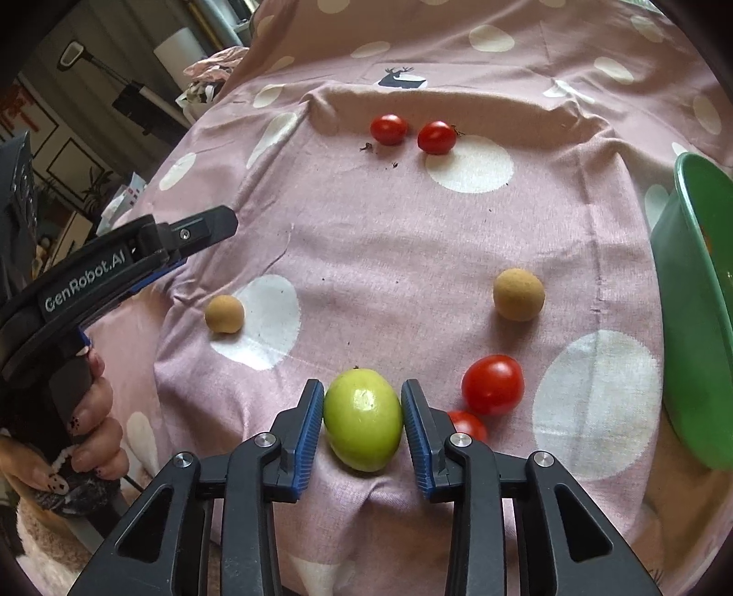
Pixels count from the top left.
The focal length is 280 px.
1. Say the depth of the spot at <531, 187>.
15.9 cm, roughly.
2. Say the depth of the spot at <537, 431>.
10.4 cm, roughly.
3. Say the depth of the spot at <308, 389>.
10.7 cm, roughly.
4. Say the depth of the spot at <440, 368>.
13.4 cm, roughly.
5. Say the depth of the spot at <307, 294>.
16.9 cm, roughly.
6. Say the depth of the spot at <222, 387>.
12.7 cm, roughly.
